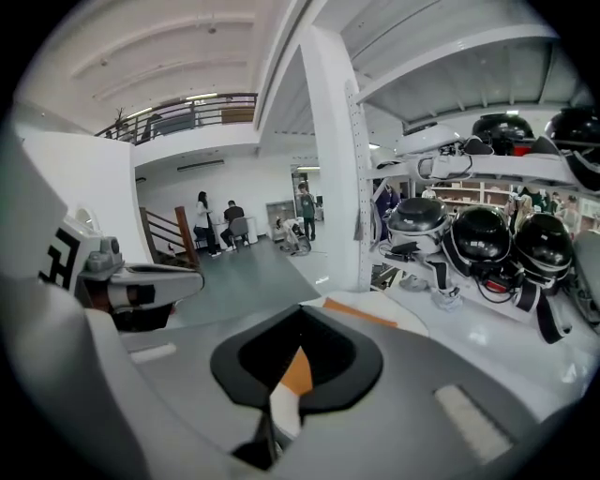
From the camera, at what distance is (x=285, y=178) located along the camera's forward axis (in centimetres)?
411.0

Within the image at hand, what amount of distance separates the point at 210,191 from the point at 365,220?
3809 mm

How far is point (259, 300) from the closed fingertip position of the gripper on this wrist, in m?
1.644

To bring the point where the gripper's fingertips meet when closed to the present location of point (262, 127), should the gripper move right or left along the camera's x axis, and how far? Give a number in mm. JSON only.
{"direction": "left", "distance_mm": 735}

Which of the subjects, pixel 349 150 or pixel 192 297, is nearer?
pixel 349 150

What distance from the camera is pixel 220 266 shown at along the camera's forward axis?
8.034 ft

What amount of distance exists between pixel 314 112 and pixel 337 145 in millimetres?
331

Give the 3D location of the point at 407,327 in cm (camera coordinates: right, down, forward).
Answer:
(46.2, 40.6, 47.6)

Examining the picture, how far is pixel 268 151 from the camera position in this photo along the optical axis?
3454 mm

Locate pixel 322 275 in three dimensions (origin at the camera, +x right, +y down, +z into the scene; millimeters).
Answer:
(319, 626, 2215)

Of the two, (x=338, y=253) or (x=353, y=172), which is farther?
(x=338, y=253)

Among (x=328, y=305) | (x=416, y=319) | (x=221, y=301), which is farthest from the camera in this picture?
(x=221, y=301)

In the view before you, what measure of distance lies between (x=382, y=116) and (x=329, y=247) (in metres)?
2.988

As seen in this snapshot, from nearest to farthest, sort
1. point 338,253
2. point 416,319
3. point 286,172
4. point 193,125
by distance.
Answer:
point 416,319
point 338,253
point 193,125
point 286,172

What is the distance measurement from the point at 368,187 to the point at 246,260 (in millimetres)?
2603

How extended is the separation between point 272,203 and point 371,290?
3646 mm

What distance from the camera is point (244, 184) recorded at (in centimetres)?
355.4

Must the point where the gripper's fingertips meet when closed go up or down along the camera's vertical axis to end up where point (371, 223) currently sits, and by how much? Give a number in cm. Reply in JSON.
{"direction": "up", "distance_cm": 12.3}

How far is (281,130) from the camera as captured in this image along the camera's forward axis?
260.6 cm

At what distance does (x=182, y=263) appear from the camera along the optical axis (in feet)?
7.367

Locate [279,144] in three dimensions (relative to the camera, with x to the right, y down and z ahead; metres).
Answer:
(-0.611, -2.393, 3.277)

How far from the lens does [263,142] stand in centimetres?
264.1

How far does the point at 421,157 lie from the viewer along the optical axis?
15.35 inches

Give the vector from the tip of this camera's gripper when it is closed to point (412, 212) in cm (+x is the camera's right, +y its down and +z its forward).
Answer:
(51.8, -16.6, 45.6)

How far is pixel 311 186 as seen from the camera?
485.7 centimetres

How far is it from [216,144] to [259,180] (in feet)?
5.334

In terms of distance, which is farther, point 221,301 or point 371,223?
point 221,301
